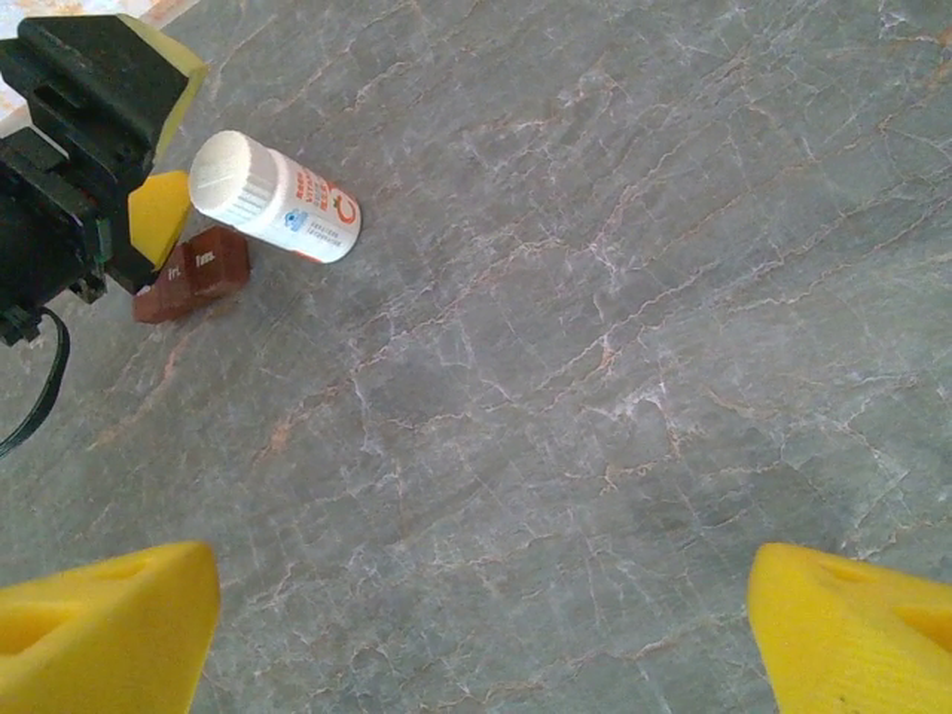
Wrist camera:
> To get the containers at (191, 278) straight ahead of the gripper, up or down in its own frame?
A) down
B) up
A
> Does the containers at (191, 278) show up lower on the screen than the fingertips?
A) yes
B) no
B
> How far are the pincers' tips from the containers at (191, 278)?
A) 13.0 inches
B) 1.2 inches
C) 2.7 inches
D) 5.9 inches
A
